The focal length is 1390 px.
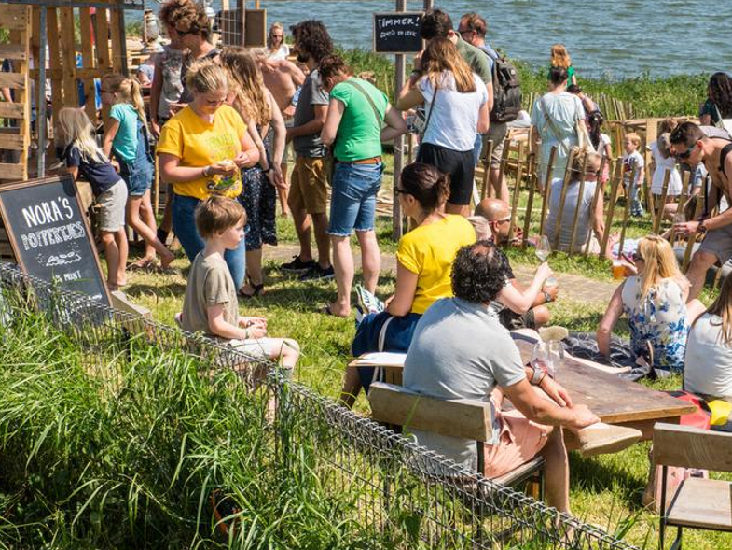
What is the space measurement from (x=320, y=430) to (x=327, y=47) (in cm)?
495

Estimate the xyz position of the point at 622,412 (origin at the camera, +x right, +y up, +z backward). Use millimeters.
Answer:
(1137, -611, -6119)

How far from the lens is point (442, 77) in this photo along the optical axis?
8.87 meters

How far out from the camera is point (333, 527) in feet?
15.6

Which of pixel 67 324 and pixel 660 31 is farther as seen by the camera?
pixel 660 31

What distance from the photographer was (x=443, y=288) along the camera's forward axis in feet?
21.7

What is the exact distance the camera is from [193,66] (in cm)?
853

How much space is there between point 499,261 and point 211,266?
185 cm

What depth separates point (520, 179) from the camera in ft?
44.4

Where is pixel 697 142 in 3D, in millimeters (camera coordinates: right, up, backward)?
(1995, 800, -8249)

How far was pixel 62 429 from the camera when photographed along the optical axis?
575 cm

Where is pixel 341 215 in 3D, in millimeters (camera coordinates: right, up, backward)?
(-151, 383, -8992)

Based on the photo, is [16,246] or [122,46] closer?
[16,246]

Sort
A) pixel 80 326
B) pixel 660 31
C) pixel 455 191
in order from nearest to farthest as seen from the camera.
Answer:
pixel 80 326 < pixel 455 191 < pixel 660 31

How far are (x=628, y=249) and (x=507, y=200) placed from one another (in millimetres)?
1377

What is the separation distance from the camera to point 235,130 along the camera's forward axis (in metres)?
8.54

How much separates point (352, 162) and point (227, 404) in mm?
3840

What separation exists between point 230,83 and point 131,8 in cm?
90

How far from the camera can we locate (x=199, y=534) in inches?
204

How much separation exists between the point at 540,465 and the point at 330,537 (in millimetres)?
1339

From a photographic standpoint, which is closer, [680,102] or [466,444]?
[466,444]

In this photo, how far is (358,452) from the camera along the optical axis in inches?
194

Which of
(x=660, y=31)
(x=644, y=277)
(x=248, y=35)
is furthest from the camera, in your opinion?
(x=660, y=31)
